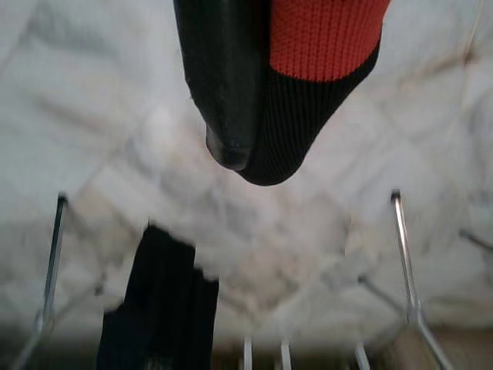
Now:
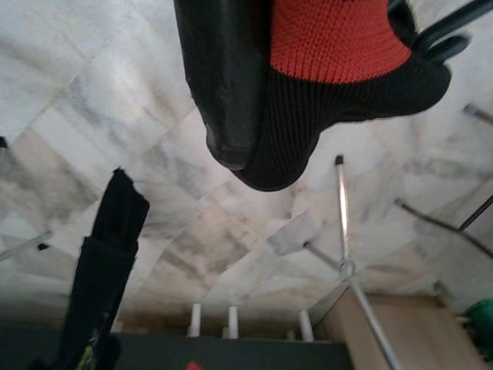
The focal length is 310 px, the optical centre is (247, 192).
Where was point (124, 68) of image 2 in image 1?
[174, 124]
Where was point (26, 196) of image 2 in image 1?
[84, 245]
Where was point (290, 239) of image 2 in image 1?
[344, 274]
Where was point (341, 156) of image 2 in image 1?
[398, 192]
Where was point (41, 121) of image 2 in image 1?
[97, 178]
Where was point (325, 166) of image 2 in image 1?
[380, 202]
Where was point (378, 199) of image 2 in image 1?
[440, 231]
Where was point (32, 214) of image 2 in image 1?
[90, 261]
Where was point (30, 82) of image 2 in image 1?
[88, 145]
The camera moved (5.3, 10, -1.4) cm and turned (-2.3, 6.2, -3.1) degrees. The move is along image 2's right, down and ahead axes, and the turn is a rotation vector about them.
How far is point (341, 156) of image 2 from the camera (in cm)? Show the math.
Same point in image 1: (398, 192)
Lens distortion: small
Corrected for the turn = (398, 192) rotated by (2.3, -6.2, 3.1) degrees = (359, 187)
Disparity in y = 187 - 156 = 31 px
Pixels from centre = 187 - 192 = -5 px
Depth = (focal length · move down - pixels from centre · move ahead) / disparity = (310 · 10 - (-5) · (-1.4)) / 31 = (3100 - 7) / 31 = 3093 / 31 = 99.8 cm
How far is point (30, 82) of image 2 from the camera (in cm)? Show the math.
Same point in image 1: (88, 145)
Lens distortion: small
Corrected for the turn = (88, 145) rotated by (2.3, -6.2, 3.1) degrees = (45, 119)
Disparity in y = 119 - 82 = 37 px
Pixels from centre = 119 - 192 = -73 px
Depth = (focal length · move down - pixels from centre · move ahead) / disparity = (310 · 10 - (-73) · (-1.4)) / 37 = (3100 - 102.2) / 37 = 2997.8 / 37 = 81.0 cm
